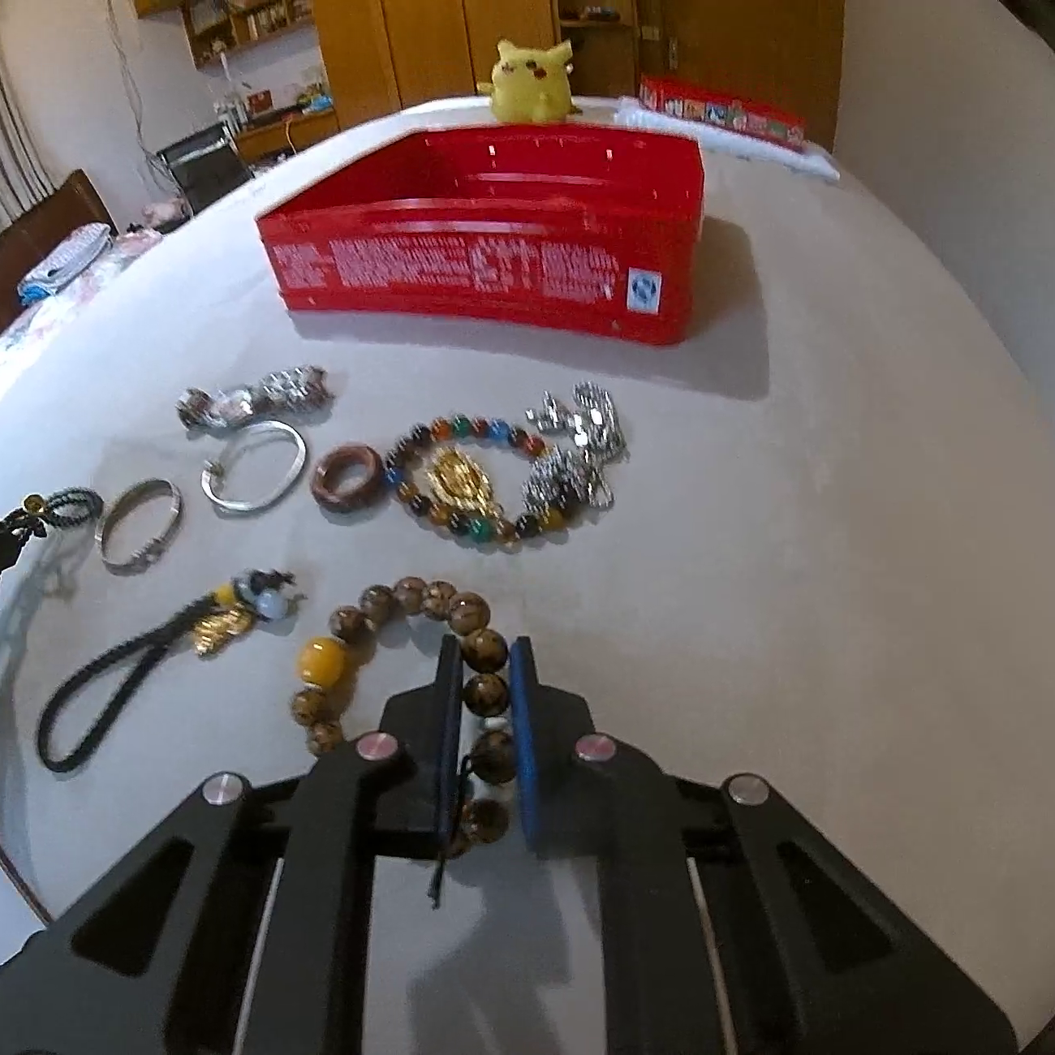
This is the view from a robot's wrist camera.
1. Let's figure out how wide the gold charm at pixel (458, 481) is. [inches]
0.7in
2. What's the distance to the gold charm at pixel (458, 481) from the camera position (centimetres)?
17.7cm
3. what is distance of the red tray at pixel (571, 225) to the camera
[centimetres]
18.5cm
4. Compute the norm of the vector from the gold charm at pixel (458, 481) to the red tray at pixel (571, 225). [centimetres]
12.4cm
